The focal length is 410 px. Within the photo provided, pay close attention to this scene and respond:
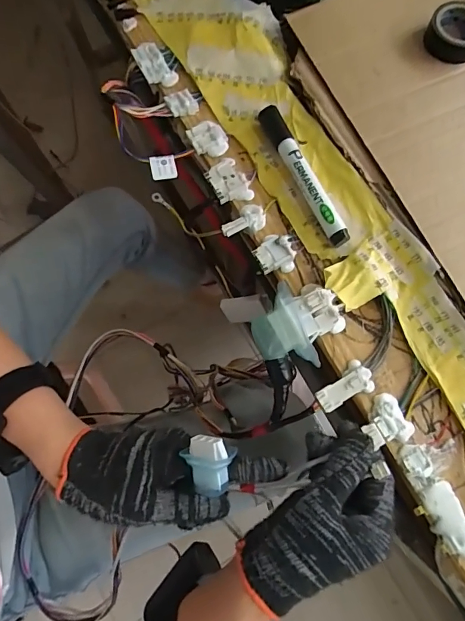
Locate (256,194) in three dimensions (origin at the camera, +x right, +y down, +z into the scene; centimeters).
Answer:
(2.0, -9.8, 34.2)

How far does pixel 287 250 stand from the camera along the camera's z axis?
32.1 centimetres

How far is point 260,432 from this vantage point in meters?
0.31

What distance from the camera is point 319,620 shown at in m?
1.02

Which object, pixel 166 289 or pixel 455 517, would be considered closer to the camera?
pixel 455 517

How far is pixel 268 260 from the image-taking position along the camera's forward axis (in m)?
0.32

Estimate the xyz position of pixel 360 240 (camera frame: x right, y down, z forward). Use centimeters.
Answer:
(10.4, -5.7, 32.5)

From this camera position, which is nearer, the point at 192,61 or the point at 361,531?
the point at 361,531

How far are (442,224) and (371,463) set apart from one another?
0.633 feet

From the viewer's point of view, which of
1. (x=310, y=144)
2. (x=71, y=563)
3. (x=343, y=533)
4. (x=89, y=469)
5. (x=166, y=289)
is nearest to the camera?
(x=343, y=533)

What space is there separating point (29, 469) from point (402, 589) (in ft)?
3.16

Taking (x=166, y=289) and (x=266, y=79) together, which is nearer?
(x=266, y=79)

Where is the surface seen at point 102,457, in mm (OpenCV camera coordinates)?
(-96, 108, 311)

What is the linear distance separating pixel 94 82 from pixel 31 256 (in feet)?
2.98

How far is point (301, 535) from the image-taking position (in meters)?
0.26

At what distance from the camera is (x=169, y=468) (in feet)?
0.99

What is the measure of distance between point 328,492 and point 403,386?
99 millimetres

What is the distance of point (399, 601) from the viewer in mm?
974

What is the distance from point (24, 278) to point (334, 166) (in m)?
0.46

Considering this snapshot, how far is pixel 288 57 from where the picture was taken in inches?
15.24

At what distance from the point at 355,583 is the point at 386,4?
118.9 centimetres

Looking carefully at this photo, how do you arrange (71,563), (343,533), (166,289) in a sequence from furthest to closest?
1. (166,289)
2. (71,563)
3. (343,533)

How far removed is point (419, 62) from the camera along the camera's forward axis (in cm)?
36.5
